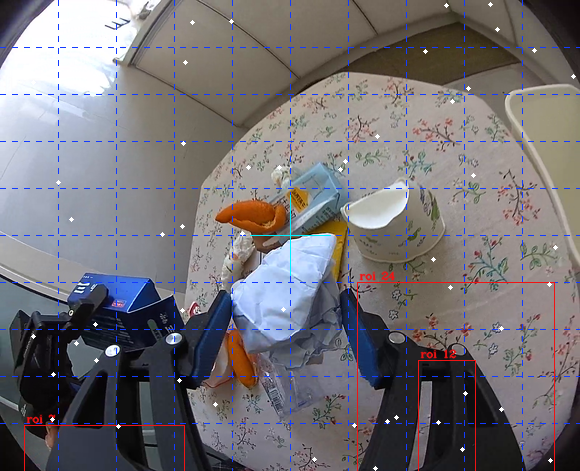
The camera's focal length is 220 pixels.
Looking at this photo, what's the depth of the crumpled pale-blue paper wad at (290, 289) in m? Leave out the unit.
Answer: 0.10
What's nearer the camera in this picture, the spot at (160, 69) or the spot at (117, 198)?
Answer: spot at (117, 198)
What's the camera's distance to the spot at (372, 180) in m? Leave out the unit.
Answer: 0.23
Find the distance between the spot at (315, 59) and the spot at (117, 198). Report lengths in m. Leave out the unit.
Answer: 0.87
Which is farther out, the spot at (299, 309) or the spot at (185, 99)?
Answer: spot at (185, 99)
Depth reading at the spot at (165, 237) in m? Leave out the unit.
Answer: 0.59
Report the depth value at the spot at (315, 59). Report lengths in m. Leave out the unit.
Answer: 0.68
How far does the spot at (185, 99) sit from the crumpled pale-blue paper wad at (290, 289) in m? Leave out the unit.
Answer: 1.04
